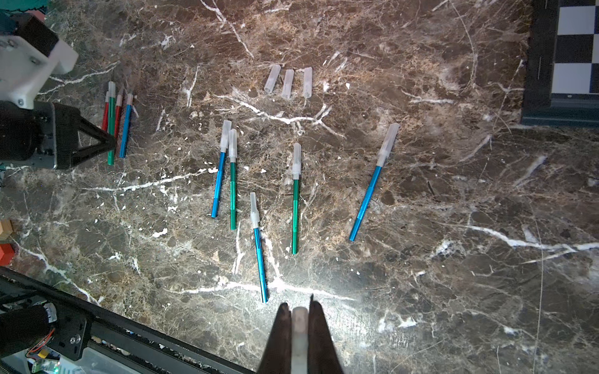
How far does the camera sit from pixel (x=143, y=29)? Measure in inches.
16.3
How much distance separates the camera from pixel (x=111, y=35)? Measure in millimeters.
436
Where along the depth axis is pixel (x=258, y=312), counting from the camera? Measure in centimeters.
29.0
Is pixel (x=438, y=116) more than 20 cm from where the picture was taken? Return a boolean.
true
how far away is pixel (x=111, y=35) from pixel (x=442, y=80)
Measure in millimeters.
618
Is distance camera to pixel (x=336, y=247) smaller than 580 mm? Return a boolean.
true
